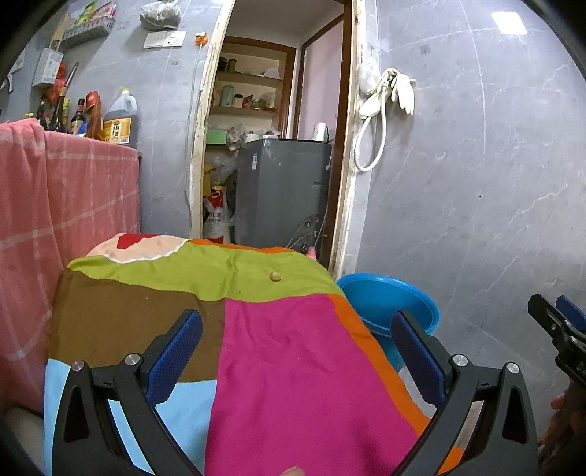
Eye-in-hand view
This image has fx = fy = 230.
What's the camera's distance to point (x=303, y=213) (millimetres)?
1442 mm
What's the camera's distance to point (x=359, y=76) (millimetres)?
841 mm
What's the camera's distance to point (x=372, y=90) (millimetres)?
815 mm
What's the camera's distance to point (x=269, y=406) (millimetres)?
155 mm
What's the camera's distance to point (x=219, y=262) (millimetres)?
438 mm
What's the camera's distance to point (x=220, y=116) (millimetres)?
1804 mm
